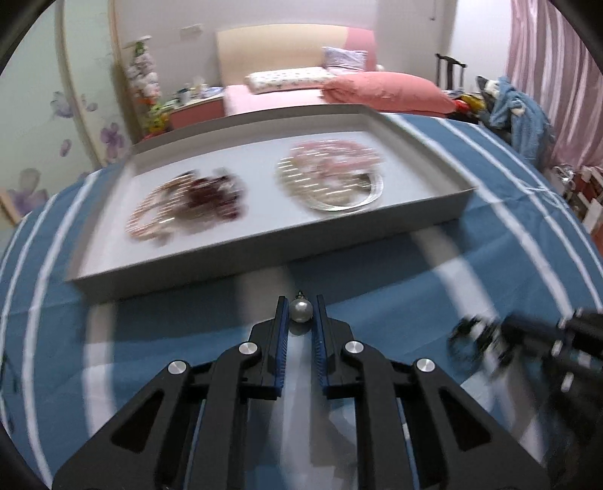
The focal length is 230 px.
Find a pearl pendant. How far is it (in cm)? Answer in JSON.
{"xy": [300, 308], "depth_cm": 11.8}
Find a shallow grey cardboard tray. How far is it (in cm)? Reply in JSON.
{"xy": [277, 247], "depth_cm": 13.0}
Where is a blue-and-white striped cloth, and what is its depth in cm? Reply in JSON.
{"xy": [411, 296], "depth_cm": 12.9}
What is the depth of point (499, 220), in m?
0.17
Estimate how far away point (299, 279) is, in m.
0.14
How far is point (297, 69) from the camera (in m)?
1.58
